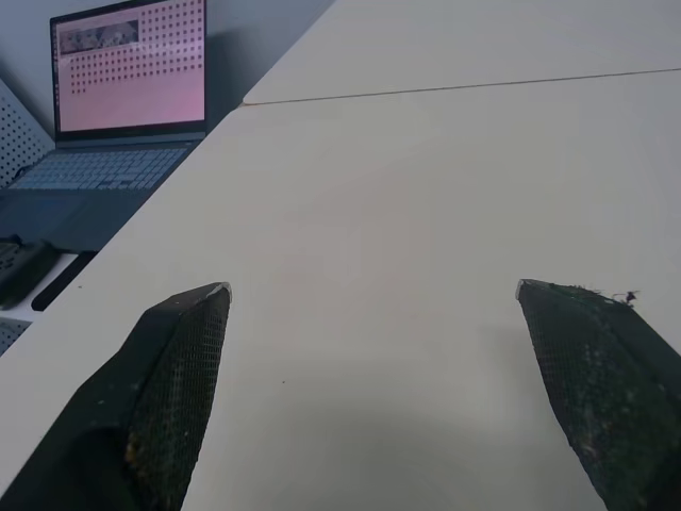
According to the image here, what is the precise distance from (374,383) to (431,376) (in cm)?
1.7

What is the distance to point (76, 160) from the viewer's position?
0.80m

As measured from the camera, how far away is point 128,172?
2.289 feet

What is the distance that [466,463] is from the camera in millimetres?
99

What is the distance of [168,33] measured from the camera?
689 millimetres

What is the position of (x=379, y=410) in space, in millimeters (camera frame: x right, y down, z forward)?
(11, 41, 115)

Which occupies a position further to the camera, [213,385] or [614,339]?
[213,385]

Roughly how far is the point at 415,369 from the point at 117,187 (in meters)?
0.69

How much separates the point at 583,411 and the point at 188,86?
737mm

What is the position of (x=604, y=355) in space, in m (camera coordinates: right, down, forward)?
(0.044, 0.015, 0.069)

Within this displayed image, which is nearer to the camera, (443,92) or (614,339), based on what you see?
(614,339)

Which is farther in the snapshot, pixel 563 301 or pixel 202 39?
pixel 202 39

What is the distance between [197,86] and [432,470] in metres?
0.71

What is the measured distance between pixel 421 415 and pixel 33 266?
608 millimetres

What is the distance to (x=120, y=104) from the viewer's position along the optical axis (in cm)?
73.4

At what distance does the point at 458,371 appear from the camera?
0.12m

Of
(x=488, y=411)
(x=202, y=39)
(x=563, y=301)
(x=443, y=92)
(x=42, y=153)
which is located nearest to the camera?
(x=563, y=301)

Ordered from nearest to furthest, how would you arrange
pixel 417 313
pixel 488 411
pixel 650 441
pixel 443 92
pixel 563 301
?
pixel 650 441 → pixel 563 301 → pixel 488 411 → pixel 417 313 → pixel 443 92

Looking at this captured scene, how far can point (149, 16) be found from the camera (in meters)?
0.71

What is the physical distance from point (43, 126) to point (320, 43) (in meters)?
0.89

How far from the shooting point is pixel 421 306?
14.3 cm

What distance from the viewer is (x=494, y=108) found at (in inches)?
9.22

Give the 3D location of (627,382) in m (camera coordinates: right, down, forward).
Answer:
(0.044, 0.019, 0.064)
